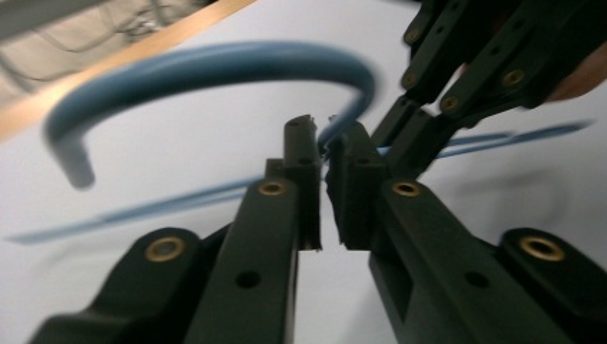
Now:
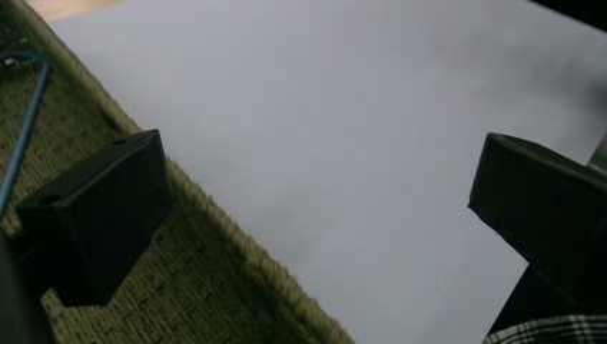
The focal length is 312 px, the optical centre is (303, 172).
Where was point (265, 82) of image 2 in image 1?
hidden
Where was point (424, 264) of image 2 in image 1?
out of view
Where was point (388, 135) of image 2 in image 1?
[319, 302]
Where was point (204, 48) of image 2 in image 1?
[68, 202]
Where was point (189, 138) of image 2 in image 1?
out of view
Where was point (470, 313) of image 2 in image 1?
out of view
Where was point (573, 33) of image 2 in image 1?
hidden
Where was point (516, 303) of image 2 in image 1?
out of view
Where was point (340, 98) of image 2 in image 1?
hidden
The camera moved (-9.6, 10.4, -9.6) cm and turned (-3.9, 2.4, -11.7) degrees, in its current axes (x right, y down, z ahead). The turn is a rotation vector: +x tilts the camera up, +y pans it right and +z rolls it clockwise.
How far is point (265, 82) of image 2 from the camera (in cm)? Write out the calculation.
Match in image 1: hidden, so can't triangulate
Depth by eye ~ 32.2 cm
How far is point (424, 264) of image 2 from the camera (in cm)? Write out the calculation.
Match in image 1: out of view, so can't triangulate
Depth by eye ~ 22.7 cm
